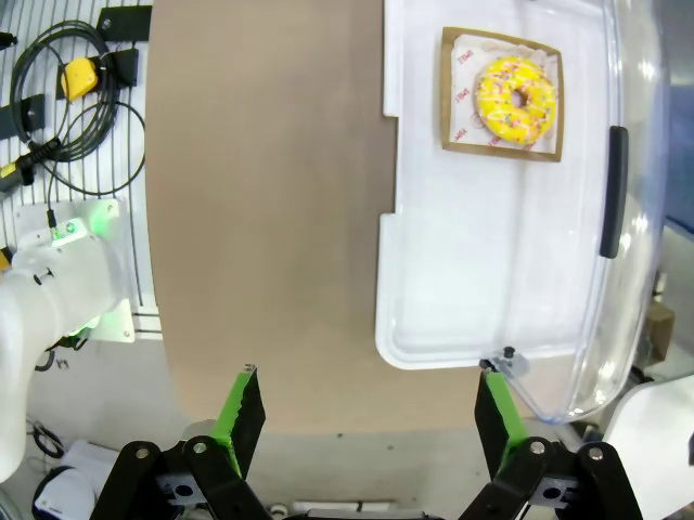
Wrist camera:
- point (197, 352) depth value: 17.8 inches
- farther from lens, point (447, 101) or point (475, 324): Point (475, 324)
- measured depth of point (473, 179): 15.9 inches
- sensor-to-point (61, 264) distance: 16.9 inches
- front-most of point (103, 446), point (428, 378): Point (428, 378)
